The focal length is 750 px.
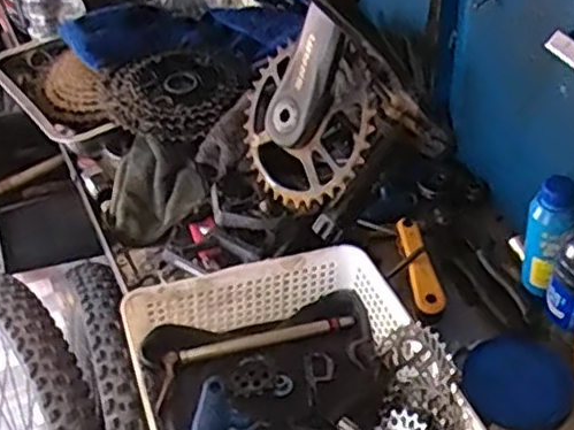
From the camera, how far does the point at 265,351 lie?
0.73 meters

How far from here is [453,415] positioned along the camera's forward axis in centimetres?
59.7

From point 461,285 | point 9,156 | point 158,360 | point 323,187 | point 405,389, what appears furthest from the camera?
point 9,156

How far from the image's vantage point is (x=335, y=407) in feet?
2.25

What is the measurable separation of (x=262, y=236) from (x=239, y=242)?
27mm

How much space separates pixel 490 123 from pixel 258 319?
341 mm

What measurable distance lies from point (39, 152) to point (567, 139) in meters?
0.93

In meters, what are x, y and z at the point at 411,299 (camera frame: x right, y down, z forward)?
(0.131, 0.089, 0.784)

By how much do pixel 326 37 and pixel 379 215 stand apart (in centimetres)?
35.5

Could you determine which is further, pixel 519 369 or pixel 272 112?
pixel 519 369

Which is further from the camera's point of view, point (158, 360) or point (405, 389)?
point (158, 360)

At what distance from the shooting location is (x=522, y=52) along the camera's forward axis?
742 mm

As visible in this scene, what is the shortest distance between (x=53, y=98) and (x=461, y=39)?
519 mm

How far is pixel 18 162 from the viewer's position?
52.04 inches

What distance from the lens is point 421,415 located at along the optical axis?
2.050 ft

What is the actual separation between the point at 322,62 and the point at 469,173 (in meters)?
0.37

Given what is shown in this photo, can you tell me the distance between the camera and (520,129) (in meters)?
0.80

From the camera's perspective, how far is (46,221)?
1149 millimetres

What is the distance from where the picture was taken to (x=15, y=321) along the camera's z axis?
3.272 feet

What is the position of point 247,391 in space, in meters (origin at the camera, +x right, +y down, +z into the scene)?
(-0.036, 0.164, 0.690)

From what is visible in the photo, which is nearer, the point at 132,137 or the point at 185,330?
the point at 185,330

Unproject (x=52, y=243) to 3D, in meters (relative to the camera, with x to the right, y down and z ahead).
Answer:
(-0.360, 0.044, 1.159)

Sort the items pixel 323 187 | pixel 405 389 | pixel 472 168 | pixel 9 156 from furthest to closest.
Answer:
1. pixel 9 156
2. pixel 472 168
3. pixel 405 389
4. pixel 323 187
